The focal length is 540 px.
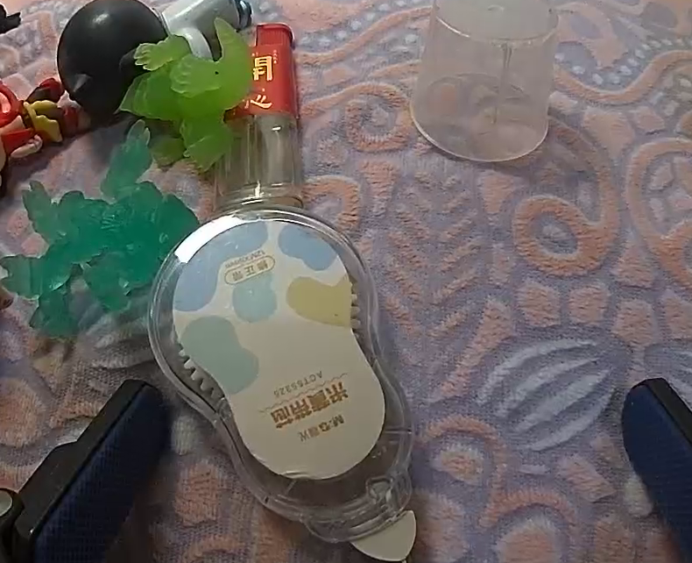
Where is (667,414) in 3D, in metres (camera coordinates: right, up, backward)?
(0.059, -0.026, -0.086)

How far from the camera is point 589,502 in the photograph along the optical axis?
9.5 centimetres

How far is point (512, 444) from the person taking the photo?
103 millimetres

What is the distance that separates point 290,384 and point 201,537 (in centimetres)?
3.8

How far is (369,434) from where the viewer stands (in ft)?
0.307

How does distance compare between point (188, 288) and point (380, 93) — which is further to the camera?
point (380, 93)

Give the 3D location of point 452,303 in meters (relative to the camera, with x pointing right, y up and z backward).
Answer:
(0.024, -0.005, -0.119)

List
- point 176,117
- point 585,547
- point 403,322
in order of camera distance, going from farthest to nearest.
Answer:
point 176,117 → point 403,322 → point 585,547

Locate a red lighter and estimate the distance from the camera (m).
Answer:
(270,80), 0.149 m

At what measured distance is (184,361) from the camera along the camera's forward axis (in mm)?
103

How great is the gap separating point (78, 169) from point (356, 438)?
117 millimetres

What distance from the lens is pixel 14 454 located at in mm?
107

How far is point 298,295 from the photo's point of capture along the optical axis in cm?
10.7

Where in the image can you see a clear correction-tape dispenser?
[281,356]

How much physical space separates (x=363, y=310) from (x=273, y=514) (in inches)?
1.77

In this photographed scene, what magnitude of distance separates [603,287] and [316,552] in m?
0.086

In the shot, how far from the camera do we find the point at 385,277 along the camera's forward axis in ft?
0.406

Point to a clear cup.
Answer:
(487,71)

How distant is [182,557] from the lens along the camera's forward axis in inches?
3.79

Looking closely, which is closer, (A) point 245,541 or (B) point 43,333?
(A) point 245,541
